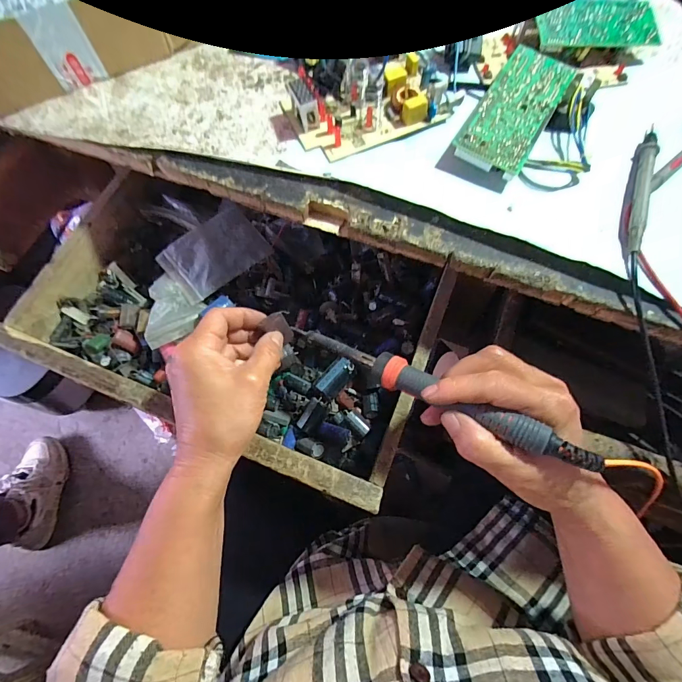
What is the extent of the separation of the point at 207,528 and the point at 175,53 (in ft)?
1.406

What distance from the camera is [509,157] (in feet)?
0.920

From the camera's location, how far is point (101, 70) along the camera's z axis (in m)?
0.349

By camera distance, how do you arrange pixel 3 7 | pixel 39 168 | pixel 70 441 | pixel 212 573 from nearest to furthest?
pixel 212 573 < pixel 3 7 < pixel 39 168 < pixel 70 441

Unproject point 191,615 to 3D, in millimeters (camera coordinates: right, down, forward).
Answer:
(-97, 179, 245)

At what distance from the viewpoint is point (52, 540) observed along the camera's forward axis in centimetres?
94.0

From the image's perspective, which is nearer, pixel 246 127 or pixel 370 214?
pixel 370 214

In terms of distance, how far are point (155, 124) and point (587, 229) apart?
36.3cm

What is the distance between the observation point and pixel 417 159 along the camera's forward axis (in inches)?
11.93

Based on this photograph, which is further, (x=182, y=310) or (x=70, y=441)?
(x=70, y=441)

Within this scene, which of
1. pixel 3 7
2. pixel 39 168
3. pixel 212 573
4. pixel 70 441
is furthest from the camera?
pixel 70 441

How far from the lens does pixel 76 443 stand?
1021 mm

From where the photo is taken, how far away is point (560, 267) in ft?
0.875

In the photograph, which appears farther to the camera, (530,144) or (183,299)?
(183,299)

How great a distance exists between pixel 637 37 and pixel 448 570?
1.650ft

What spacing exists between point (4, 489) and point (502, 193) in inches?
46.52

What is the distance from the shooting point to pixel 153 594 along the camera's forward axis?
0.235m

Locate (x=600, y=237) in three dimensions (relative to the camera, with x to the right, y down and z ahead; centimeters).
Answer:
(18.7, -7.5, 27.0)

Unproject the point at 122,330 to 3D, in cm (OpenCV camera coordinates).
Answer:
(-22.6, -1.1, 38.8)

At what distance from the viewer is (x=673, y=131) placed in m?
0.306

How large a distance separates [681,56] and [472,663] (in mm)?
516

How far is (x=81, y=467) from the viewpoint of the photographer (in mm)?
1014

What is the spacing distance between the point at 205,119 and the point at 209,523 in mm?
328
